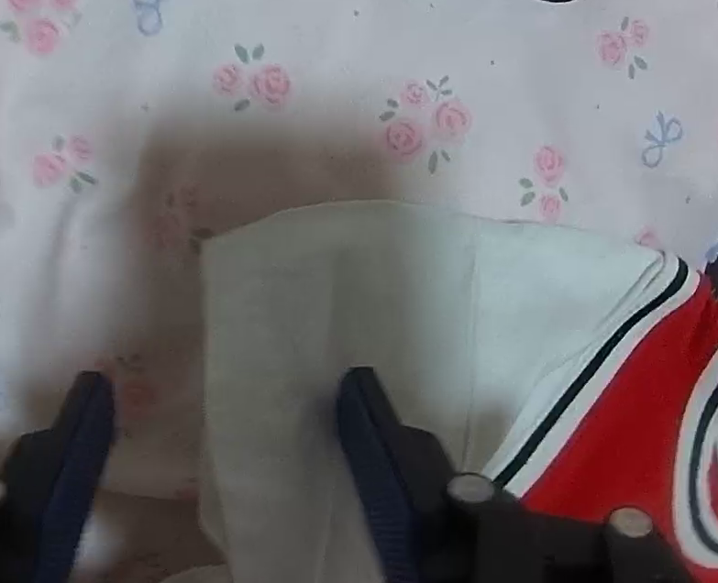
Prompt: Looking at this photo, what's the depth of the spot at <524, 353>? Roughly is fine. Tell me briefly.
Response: It's 6 inches away.

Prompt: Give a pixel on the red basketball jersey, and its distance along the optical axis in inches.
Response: <627, 428>, 7 inches

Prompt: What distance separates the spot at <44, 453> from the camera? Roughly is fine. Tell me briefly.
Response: Roughly 3 inches.

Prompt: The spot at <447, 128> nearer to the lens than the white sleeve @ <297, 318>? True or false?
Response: False

